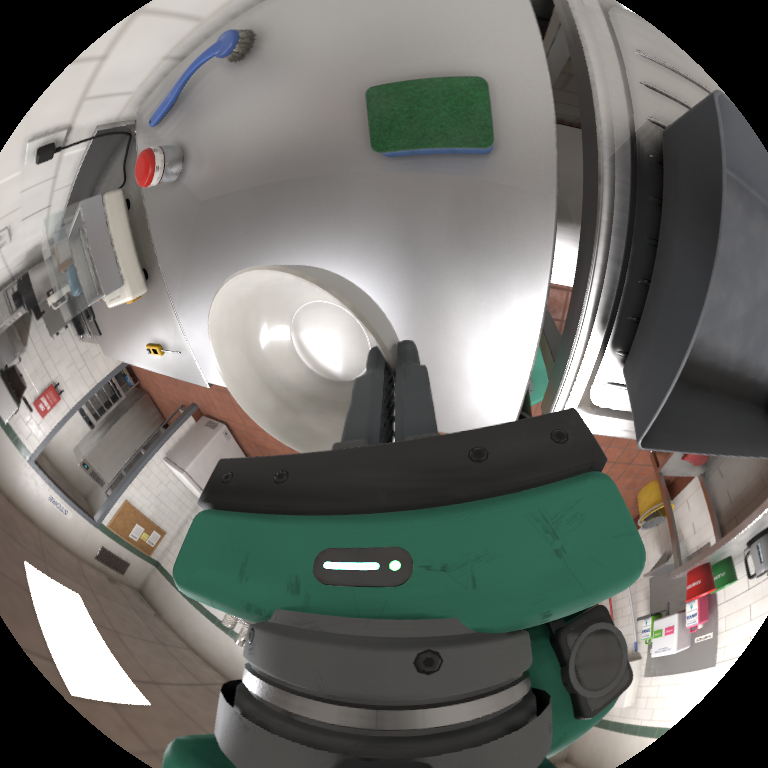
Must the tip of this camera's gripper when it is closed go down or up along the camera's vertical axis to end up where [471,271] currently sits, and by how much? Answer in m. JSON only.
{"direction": "up", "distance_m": 0.089}

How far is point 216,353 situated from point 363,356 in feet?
0.36

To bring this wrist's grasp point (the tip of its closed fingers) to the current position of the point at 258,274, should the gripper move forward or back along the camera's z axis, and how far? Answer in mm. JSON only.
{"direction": "back", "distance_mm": 25}

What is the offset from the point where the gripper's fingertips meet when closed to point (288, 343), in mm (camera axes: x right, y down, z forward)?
(-84, -18, 56)

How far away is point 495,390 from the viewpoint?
293 millimetres

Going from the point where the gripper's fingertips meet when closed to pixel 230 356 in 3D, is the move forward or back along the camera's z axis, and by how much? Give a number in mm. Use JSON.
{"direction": "forward", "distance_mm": 32}

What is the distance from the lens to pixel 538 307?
220 millimetres

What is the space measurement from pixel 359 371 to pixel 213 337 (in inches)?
4.40

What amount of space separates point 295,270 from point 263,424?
14.1cm

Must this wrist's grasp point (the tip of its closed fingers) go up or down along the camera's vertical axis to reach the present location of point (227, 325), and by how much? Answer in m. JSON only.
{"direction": "up", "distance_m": 0.027}

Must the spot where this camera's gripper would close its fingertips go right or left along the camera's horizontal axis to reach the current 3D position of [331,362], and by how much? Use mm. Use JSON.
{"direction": "left", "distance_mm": 47}

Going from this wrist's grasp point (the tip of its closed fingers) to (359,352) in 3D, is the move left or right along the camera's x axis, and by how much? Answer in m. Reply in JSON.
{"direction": "left", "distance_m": 0.024}

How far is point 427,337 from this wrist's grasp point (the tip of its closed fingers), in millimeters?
142

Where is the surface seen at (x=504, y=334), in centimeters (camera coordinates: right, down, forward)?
(12.1, -5.0, 25.0)

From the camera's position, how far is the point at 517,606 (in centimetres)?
2.9

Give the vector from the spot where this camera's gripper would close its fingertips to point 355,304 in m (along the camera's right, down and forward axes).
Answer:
(-0.019, -0.020, -0.037)

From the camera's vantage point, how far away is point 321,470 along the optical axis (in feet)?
0.21

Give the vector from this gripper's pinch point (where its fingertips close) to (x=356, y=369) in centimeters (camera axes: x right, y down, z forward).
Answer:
(-2.7, 0.4, 5.1)

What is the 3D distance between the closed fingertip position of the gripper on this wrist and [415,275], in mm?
132

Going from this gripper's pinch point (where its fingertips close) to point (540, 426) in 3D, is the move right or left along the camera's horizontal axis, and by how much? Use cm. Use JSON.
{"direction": "right", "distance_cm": 3.2}
